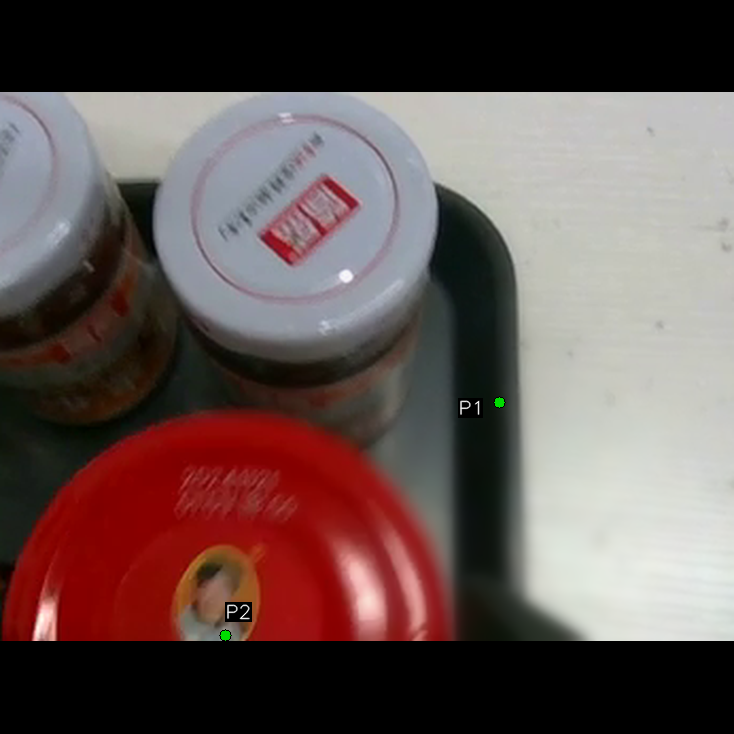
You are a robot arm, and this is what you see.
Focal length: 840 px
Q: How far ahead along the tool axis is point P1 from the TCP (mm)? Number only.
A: 93
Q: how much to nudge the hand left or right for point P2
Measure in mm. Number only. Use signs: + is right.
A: -2
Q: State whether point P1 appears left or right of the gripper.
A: right
